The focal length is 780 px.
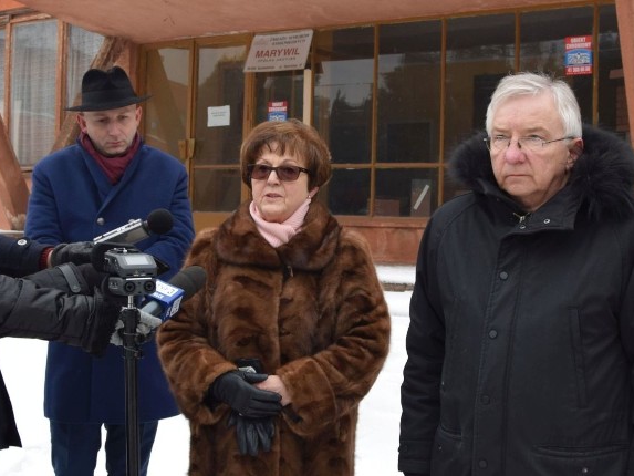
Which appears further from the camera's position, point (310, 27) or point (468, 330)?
point (310, 27)

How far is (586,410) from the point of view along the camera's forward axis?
6.27 ft

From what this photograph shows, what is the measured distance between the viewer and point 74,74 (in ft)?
39.3

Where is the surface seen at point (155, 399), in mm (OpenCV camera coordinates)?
(-660, 658, 3196)

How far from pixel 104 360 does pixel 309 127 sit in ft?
4.20

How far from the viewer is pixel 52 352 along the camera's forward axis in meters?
3.18

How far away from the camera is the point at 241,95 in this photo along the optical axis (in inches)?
413

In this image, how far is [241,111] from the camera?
34.4 feet

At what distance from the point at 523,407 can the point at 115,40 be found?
32.6ft

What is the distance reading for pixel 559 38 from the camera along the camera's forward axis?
28.5ft

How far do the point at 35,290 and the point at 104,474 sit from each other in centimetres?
258

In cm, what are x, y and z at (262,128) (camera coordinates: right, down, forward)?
(-18, -37, 266)

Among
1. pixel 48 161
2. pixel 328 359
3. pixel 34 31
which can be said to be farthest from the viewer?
pixel 34 31

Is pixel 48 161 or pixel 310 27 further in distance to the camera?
pixel 310 27

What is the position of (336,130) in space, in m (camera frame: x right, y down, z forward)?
(0.25, -1.37, 9.92)

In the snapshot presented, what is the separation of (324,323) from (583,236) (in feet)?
3.01

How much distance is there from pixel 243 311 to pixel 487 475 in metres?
0.95

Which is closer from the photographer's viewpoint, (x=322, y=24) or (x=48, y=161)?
(x=48, y=161)

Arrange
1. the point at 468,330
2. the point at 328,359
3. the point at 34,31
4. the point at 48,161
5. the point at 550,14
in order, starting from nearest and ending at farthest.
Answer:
the point at 468,330 → the point at 328,359 → the point at 48,161 → the point at 550,14 → the point at 34,31

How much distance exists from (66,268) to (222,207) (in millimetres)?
8625

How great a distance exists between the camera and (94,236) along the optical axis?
3130 millimetres

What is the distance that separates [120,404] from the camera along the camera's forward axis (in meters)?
3.12

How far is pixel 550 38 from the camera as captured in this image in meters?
8.73
